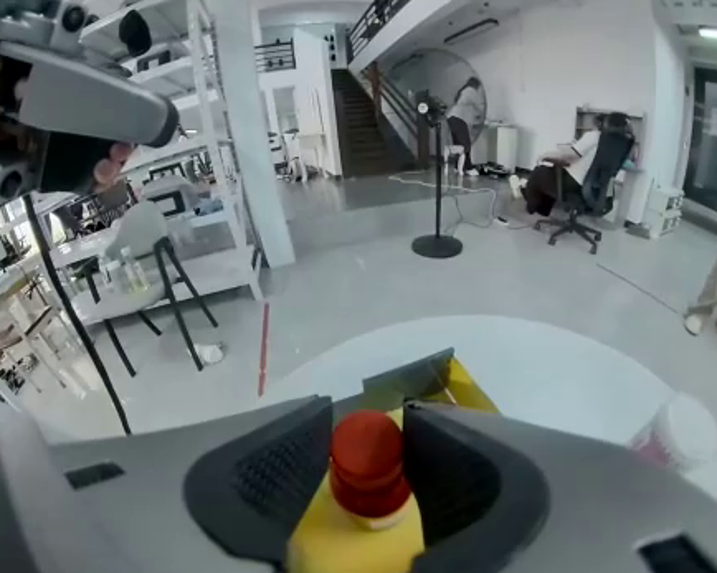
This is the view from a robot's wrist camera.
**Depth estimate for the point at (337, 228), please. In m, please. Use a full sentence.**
The camera sees the point at (337, 228) at a depth of 2.174 metres.

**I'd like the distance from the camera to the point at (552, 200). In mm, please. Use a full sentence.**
Relative to the camera, the point at (552, 200) sits at a depth of 2068 millimetres.

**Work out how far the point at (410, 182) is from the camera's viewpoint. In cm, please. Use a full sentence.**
In camera coordinates, the point at (410, 182) has a depth of 311.1 centimetres.

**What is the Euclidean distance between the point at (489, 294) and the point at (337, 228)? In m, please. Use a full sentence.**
The point at (489, 294) and the point at (337, 228) are 1.371 metres apart.

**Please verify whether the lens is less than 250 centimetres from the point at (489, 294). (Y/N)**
Y

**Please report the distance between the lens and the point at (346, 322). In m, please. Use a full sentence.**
From the viewpoint of this photo, the point at (346, 322) is 1.396 metres away.

